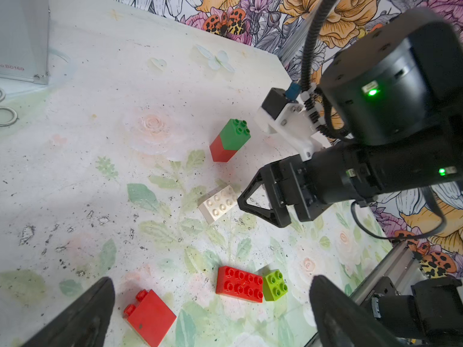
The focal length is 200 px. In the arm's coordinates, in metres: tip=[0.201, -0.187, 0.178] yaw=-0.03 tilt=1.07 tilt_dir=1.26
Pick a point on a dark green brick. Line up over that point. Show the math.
Dark green brick: at (234, 134)
Where the gripper would land: (149, 296)
Gap right in the image: about 0.093 m
Gap up in the image: about 0.214 m
Image right, in the arm's axes = (cos(yaw), sin(yaw)) = (cos(-0.03), sin(-0.03)) = (1.000, -0.030)
Image up, in the arm's axes = (-sin(yaw), cos(yaw)) = (0.030, 1.000)
Move = gap right * image right + gap up * image up = 0.093 * (1.000, -0.030) + 0.214 * (0.030, 1.000) = (0.099, 0.211) m
New position = tip + move = (0.201, -0.187) + (0.099, 0.211) = (0.300, 0.024) m
Length of the move = sqrt(0.099^2 + 0.211^2) = 0.233 m
Lined up already (within 0.02 m)? 0.233 >= 0.02, so no
